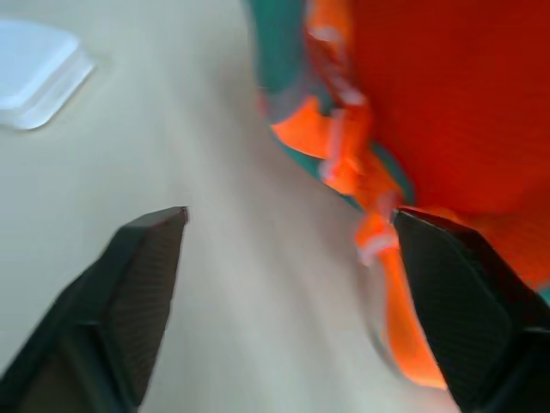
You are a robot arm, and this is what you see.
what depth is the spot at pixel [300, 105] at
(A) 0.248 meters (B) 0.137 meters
B
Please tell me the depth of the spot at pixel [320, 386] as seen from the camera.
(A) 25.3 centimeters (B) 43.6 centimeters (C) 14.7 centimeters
C
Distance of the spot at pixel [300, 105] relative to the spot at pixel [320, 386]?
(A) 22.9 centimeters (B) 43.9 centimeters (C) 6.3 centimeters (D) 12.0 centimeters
D
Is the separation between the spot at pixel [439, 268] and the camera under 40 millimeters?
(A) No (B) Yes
A
